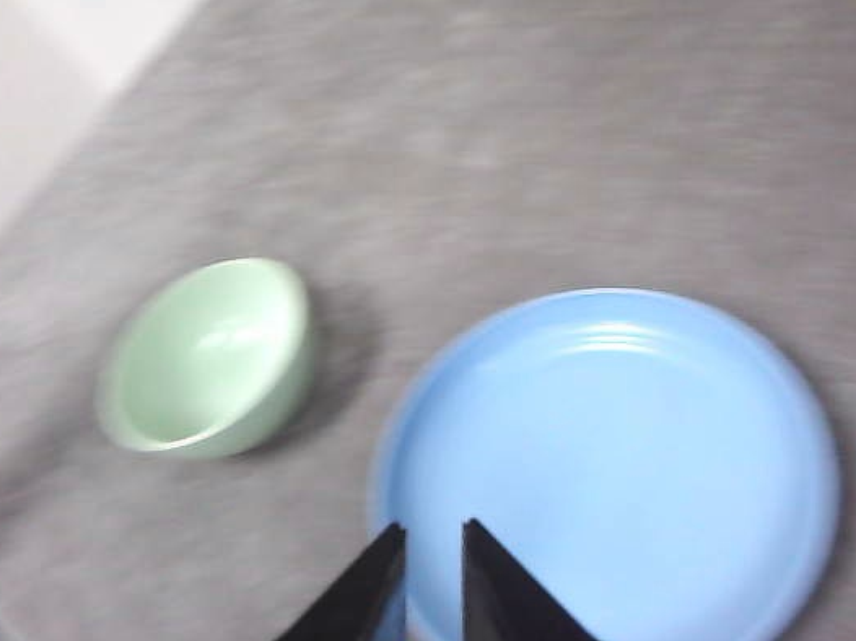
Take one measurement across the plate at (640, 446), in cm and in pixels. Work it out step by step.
Physical span: about 20.2 cm
Opposite edges: (376, 462), (836, 511)
Span in pixels = sqrt((836 - 376)^2 + (511 - 462)^2) = 463 px
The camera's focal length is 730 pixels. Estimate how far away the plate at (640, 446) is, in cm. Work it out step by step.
Distance from the camera = focal length * physical span / span in pixels = 730 * 20.2 / 463 = 31.8 cm
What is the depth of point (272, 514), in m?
0.417
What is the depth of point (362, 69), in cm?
65.2
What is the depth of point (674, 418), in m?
0.347
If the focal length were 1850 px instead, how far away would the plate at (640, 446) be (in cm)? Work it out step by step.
Distance from the camera = focal length * physical span / span in pixels = 1850 * 20.2 / 463 = 80.7 cm
